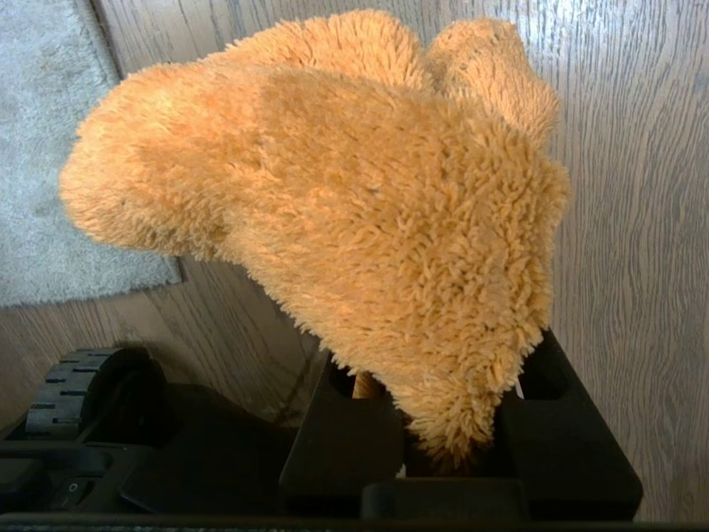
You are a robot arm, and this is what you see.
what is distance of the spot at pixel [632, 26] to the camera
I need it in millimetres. About 378 mm.
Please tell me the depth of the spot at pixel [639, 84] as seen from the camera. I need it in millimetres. About 395 mm.
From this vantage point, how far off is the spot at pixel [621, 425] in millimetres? About 542 mm.
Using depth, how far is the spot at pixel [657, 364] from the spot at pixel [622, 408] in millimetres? About 67 mm.
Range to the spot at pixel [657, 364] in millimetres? About 507 mm.
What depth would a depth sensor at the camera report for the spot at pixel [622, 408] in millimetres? About 533 mm.
